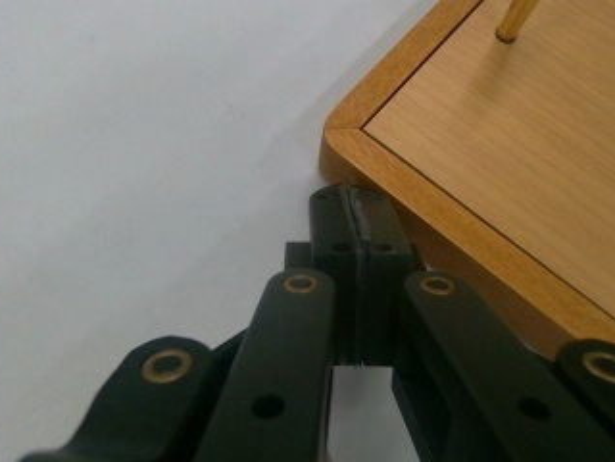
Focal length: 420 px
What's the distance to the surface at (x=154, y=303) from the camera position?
~107 mm

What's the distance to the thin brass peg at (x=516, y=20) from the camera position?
~122 mm

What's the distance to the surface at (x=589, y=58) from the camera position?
~132 mm

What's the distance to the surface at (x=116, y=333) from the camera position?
~104 mm

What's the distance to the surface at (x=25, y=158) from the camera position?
~118 mm

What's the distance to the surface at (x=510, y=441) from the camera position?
~46 mm

